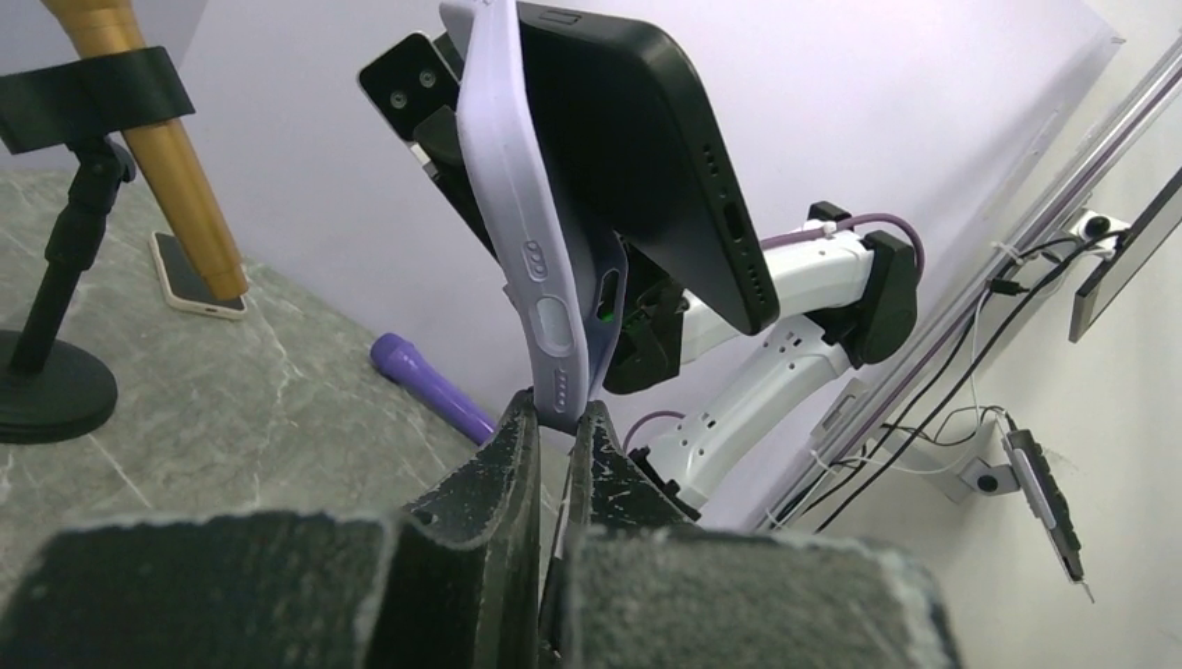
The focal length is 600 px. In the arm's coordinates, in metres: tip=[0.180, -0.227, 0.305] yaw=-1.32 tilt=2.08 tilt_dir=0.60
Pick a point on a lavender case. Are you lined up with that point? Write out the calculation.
Lavender case: at (522, 251)
Spot straight below the gripper: below the image
Gap right in the image ≈ -0.028 m
Gap up in the image ≈ -0.028 m (as if seen from straight overhead; perspective puts the point's pixel above the landing spot)
Image right, in the arm's axes = (cos(yaw), sin(yaw)) = (cos(-1.32), sin(-1.32)) = (0.248, -0.969)
Image up, in the arm's axes = (-sin(yaw), cos(yaw)) = (0.969, 0.248)
Move = gap right × image right + gap up × image up = -0.028 × (0.248, -0.969) + (-0.028) × (0.969, 0.248) = (-0.034, 0.020) m
New position = tip + move = (0.180, -0.227) + (-0.034, 0.020) = (0.146, -0.207) m
Length of the move = √((-0.034)² + 0.020²) = 0.039 m
Lined up (within 0.02 m)? 0.039 ≥ 0.02, so no
